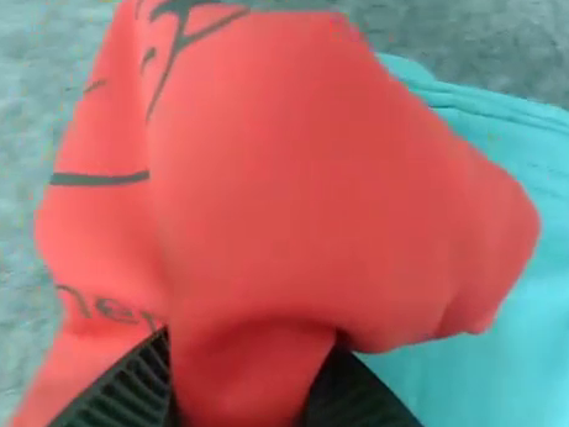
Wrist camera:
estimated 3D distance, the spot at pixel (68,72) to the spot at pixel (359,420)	200 mm
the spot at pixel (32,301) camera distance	237 mm
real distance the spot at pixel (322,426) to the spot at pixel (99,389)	40 mm
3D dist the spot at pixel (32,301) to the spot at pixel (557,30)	249 mm
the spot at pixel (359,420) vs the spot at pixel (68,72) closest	the spot at pixel (359,420)
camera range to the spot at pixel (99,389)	97 mm
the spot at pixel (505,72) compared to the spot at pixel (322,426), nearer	the spot at pixel (322,426)
